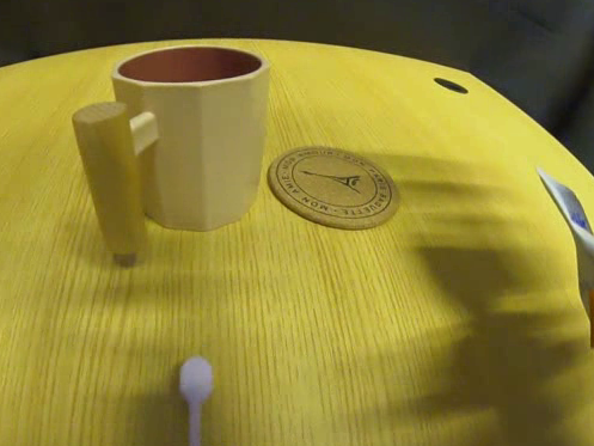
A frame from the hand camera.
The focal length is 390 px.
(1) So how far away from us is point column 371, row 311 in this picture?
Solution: Its depth is about 18.6 centimetres.
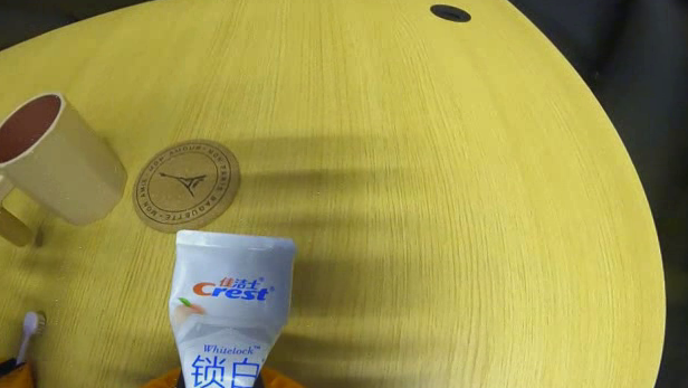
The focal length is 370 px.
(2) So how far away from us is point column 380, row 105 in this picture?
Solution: Its depth is about 30.7 centimetres.
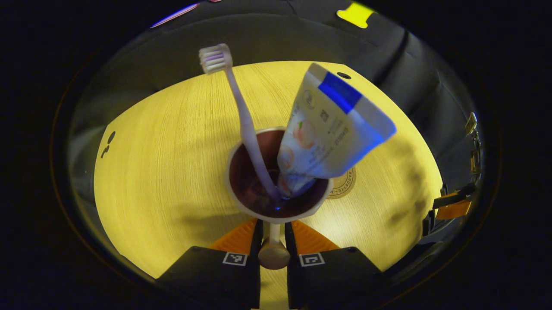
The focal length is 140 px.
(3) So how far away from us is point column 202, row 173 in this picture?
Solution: Its depth is about 18.2 centimetres.
